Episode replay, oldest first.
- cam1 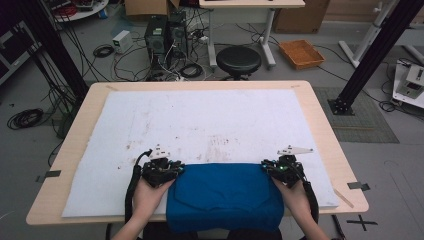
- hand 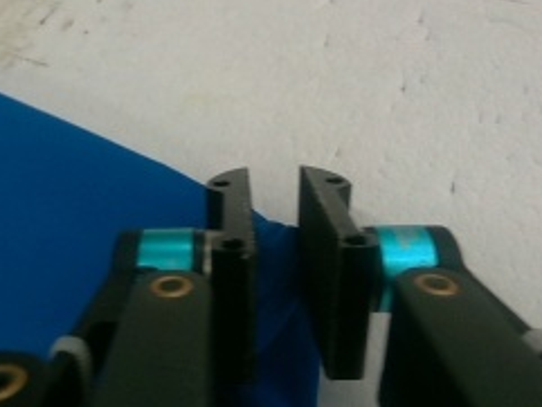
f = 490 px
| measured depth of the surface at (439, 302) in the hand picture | 68mm |
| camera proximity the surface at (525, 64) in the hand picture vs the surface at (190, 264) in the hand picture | The surface at (190, 264) in the hand picture |
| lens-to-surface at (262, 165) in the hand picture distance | 130mm |
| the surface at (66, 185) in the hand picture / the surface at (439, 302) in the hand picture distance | 95mm |
